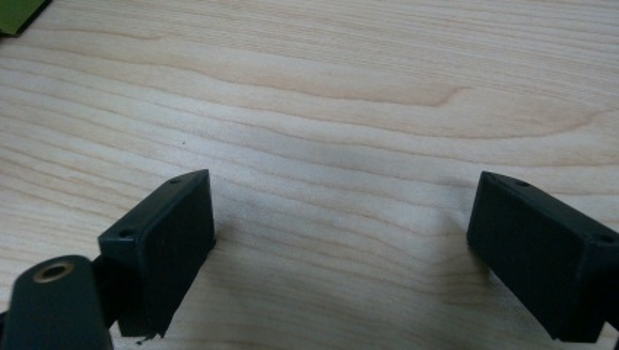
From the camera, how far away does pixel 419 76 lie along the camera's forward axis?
0.131m

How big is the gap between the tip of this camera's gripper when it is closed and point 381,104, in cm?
4.1

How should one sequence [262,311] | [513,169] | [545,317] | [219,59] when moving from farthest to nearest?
[219,59], [513,169], [262,311], [545,317]

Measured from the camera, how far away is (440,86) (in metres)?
0.129

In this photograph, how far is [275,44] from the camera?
0.463 ft

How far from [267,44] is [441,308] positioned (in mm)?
123

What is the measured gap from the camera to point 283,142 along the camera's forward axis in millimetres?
117

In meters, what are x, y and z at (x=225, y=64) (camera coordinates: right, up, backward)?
(-0.036, 0.047, -0.136)

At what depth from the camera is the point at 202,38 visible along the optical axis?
0.472 ft

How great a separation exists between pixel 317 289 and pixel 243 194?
3.9 centimetres

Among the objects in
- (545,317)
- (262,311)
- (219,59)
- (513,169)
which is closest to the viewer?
(545,317)

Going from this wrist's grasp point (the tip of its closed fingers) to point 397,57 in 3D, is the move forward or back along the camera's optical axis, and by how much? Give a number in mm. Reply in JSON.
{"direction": "forward", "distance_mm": 24}

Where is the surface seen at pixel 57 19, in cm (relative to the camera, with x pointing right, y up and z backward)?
(-12.0, 7.4, -15.1)

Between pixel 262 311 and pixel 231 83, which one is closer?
pixel 262 311

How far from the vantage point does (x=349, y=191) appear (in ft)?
0.353

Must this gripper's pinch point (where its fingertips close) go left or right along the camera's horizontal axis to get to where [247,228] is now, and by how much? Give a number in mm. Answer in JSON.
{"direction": "left", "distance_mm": 29}

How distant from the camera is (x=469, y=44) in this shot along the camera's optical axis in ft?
0.459

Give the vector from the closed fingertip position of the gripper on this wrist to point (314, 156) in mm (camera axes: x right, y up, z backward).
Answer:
(-7, 13, -2)

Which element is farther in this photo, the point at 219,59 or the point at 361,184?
the point at 219,59

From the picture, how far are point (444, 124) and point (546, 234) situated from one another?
65mm

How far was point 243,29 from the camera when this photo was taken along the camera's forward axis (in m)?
0.146

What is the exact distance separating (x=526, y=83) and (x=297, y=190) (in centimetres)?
10.4

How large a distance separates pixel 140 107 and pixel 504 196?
0.128 m

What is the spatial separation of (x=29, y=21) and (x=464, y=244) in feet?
0.694

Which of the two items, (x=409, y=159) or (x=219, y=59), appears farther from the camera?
(x=219, y=59)

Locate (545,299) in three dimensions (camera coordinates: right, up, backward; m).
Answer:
(0.047, -0.025, -0.063)

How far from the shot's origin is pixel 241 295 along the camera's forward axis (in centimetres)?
9.3
